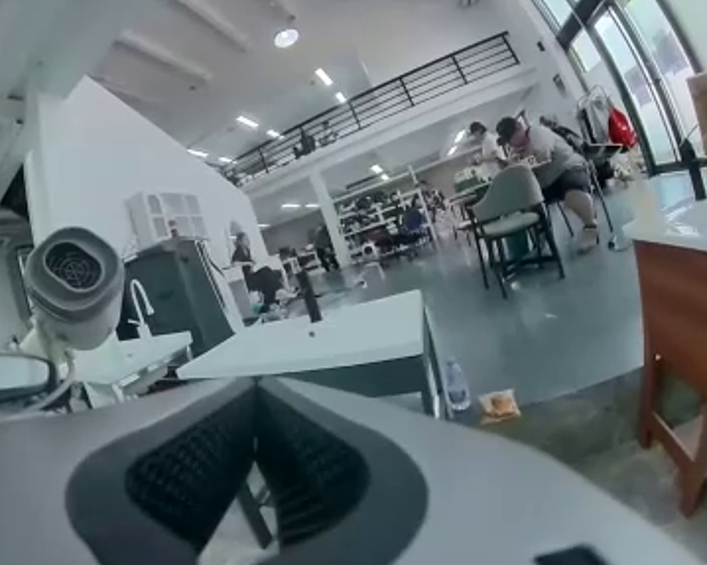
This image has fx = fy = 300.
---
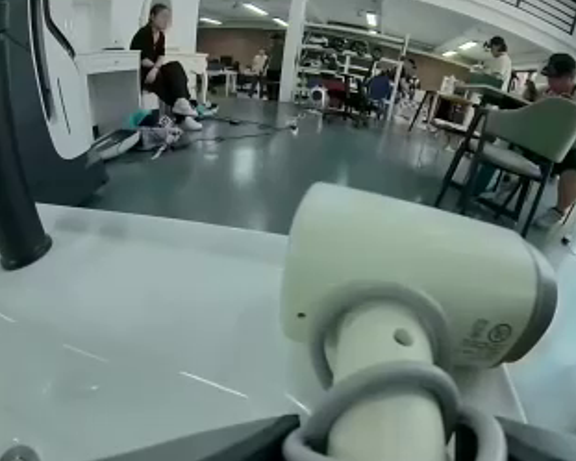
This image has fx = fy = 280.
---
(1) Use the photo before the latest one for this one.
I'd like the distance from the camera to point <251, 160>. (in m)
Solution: 7.38
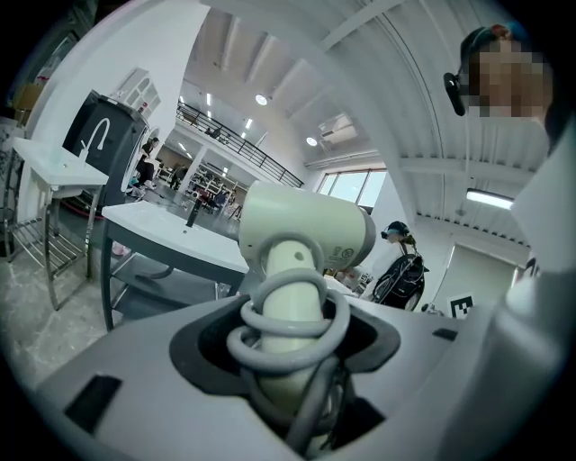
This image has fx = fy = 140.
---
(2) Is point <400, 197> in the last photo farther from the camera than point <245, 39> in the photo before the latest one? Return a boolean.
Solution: False
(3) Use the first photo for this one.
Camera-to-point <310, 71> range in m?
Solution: 6.63
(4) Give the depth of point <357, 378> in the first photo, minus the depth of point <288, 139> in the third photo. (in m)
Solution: -5.98
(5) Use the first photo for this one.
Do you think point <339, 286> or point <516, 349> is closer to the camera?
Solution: point <516, 349>
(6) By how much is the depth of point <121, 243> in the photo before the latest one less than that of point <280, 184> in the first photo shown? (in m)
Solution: 6.45
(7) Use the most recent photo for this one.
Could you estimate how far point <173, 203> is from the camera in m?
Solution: 2.75
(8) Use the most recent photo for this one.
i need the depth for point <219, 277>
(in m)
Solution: 0.57
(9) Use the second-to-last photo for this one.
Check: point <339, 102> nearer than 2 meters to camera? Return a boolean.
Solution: False
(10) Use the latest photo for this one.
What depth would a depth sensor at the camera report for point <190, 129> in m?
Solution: 4.26
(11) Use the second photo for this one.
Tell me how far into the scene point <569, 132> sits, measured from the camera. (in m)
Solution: 0.82
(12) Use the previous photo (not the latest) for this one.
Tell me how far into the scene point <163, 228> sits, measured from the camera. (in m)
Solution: 0.22
